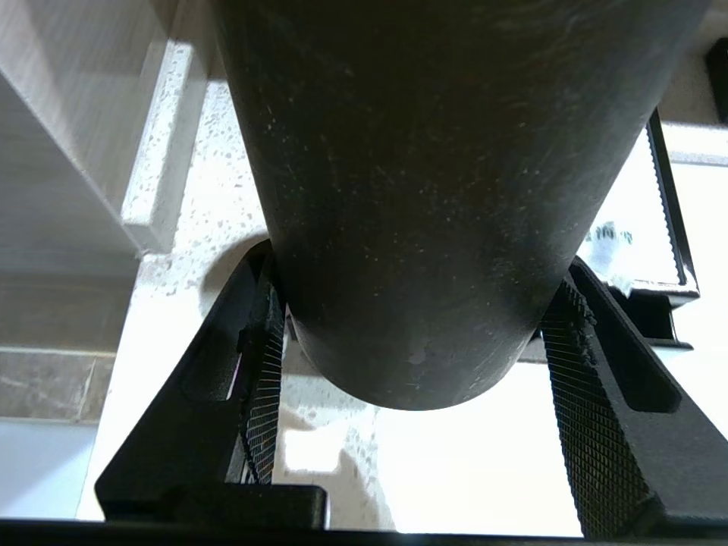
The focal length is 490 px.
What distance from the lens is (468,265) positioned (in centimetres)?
9.0

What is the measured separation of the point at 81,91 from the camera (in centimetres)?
22.6

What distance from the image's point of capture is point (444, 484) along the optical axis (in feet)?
0.877

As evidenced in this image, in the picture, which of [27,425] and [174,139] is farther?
[27,425]

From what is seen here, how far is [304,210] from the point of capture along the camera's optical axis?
8.8cm

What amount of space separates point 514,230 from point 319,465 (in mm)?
220

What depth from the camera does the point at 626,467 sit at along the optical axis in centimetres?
9.0

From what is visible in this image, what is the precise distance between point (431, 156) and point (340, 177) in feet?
0.050

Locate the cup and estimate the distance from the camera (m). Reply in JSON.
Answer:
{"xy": [433, 167], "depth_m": 0.071}

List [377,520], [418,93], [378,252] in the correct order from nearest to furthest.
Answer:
1. [418,93]
2. [378,252]
3. [377,520]

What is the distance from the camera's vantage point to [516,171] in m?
0.073

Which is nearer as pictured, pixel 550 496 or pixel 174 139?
pixel 550 496

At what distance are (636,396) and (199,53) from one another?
355mm

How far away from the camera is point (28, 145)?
211mm

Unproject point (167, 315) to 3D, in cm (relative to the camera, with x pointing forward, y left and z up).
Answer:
(29.6, 11.8, -2.5)

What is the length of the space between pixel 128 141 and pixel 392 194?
0.825 ft

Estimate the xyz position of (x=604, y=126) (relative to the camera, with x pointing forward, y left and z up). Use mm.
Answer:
(72, -35, 22)

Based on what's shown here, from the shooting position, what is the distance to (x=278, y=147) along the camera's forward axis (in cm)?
8.1
